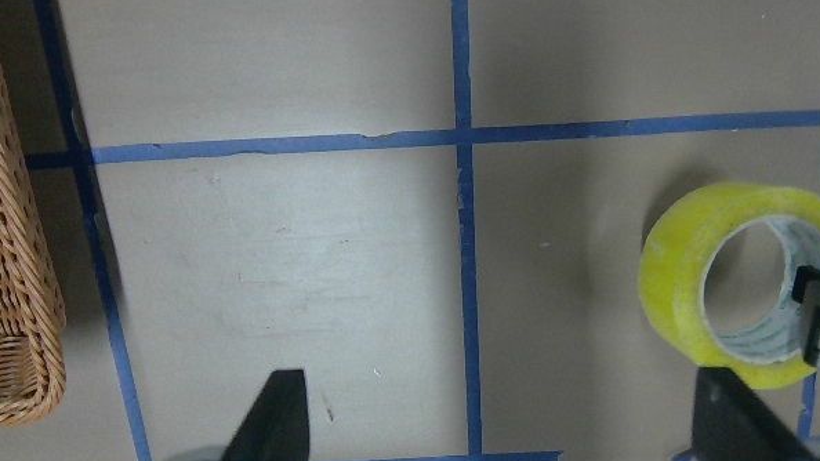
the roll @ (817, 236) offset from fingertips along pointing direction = 198 mm
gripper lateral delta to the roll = right by 182 mm
